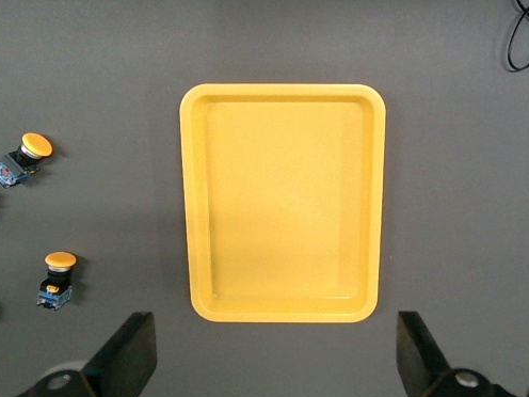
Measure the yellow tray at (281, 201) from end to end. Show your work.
Actual size ≈ 33.1 cm
Edges: (282, 84), (282, 321)
Apparent size = 321 − 84 = 237 px
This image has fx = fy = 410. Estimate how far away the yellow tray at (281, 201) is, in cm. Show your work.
Distance = focal length × actual size / apparent size = 410 × 33.1 / 237 = 57.3 cm
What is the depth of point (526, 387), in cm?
63.8
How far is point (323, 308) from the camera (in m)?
0.599
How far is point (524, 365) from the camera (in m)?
0.630
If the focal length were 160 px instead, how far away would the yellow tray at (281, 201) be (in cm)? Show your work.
Distance = focal length × actual size / apparent size = 160 × 33.1 / 237 = 22.3 cm
